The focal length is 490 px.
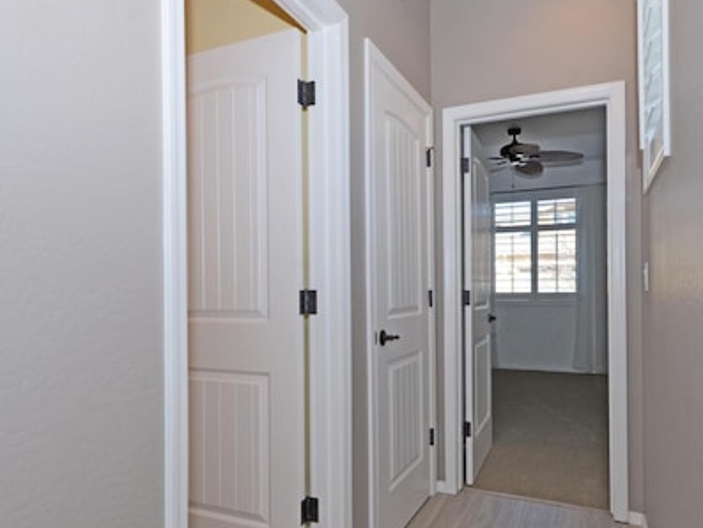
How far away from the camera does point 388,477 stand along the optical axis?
212 cm

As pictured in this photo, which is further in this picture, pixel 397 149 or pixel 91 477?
pixel 397 149

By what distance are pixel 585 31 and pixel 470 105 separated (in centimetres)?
65

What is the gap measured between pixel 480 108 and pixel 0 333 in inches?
94.7

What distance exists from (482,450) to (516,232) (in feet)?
13.4

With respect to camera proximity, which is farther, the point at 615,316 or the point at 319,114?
the point at 615,316

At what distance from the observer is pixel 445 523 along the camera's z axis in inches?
90.8

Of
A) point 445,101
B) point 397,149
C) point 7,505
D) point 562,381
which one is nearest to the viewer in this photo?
point 7,505

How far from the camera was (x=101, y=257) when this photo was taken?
3.15 ft

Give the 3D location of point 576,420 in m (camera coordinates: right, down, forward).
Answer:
(1.88, 1.31, 3.96)

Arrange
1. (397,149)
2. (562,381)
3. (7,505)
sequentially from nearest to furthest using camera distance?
(7,505)
(397,149)
(562,381)

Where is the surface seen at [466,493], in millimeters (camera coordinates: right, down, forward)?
(632, 1246, 2617)

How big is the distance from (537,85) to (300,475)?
7.08 ft

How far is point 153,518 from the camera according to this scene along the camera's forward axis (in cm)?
105

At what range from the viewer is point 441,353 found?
267cm

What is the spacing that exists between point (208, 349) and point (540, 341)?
5.51 metres

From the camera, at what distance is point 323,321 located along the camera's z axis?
1763mm

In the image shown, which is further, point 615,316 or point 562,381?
point 562,381

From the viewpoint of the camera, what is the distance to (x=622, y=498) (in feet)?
7.39

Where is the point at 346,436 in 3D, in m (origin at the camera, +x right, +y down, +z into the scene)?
(-0.01, 0.62, 1.76)

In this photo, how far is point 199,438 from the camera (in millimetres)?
1961

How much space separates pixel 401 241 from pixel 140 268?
4.68 feet

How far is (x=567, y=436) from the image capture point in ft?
11.6
